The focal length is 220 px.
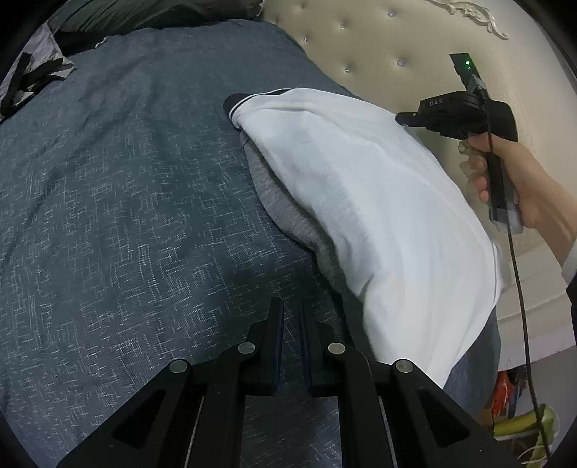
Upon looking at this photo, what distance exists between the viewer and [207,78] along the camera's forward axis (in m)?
0.27

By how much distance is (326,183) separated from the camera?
149mm

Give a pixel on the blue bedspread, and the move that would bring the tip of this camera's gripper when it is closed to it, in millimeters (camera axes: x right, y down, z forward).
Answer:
(126,216), offset (-139, -58, 19)

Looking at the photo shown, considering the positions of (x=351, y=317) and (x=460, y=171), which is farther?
(x=460, y=171)

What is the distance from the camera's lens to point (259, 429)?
11.9cm

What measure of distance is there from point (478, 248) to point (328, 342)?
0.20 m

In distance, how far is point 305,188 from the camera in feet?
0.51

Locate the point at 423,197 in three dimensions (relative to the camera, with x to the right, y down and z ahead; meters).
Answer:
(0.121, -0.043, 0.173)

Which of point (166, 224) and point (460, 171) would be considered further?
point (460, 171)

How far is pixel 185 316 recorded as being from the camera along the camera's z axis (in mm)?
139

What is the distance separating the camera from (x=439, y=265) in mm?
136

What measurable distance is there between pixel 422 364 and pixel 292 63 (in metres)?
0.58

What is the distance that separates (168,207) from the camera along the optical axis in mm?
168

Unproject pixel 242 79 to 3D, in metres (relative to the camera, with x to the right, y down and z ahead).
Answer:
(-0.081, -0.281, 0.294)

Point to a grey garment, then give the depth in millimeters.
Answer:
(284, 216), 180 millimeters

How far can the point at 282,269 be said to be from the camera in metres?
0.18

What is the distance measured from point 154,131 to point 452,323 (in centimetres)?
33.7

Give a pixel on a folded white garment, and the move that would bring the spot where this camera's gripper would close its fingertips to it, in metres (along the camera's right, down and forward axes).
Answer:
(360, 202), offset (0.047, -0.063, 0.010)

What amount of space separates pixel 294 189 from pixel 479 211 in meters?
0.36
